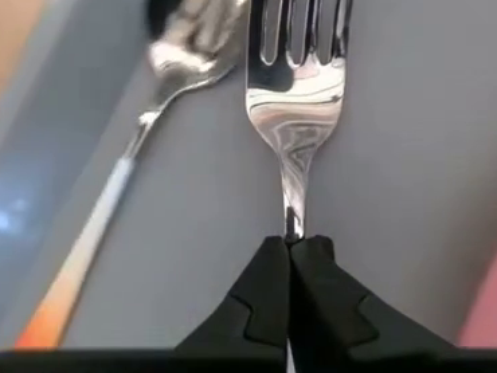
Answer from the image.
1. Suppose I flip the picture like a mirror. Where does the spoon @ (173, 32) land relative to the fork @ (301, 61): right or left? Return JSON.
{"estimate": "right"}
2. Dragging the spoon @ (173, 32) to the left in the image: toward the centre or away from the centre? Return JSON.
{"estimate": "away from the centre"}
